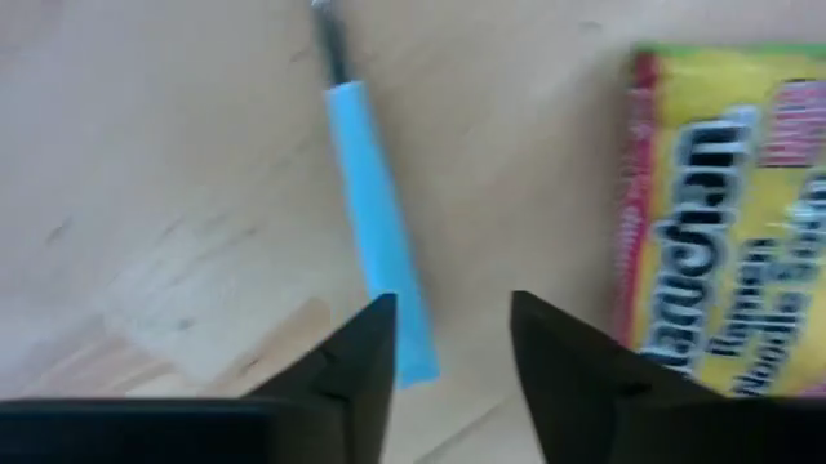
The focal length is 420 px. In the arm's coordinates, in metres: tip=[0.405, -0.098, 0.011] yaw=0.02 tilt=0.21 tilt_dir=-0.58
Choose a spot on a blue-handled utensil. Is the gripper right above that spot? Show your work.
Blue-handled utensil: pixel (374, 251)
Spot straight below the gripper: (435, 261)
Error right in the picture ≈ -0.020 m
Error up in the picture ≈ 0.013 m
Picture right, in the arm's axes = (cos(yaw), sin(yaw)) = (cos(0.02), sin(0.02)) = (1.000, 0.020)
Picture up, in the arm's axes = (-sin(yaw), cos(yaw)) = (-0.020, 1.000)
Move = error right × picture right + error up × picture up = -0.020 × (1.000, 0.020) + 0.013 × (-0.020, 1.000) = (-0.020, 0.013) m
New position = tip + move = (0.405, -0.098) + (-0.020, 0.013) = (0.385, -0.085) m
Distance to move = √((-0.020)² + 0.013²) = 0.024 m
Lined up (within 0.02 m)? 0.024 ≥ 0.02, so no
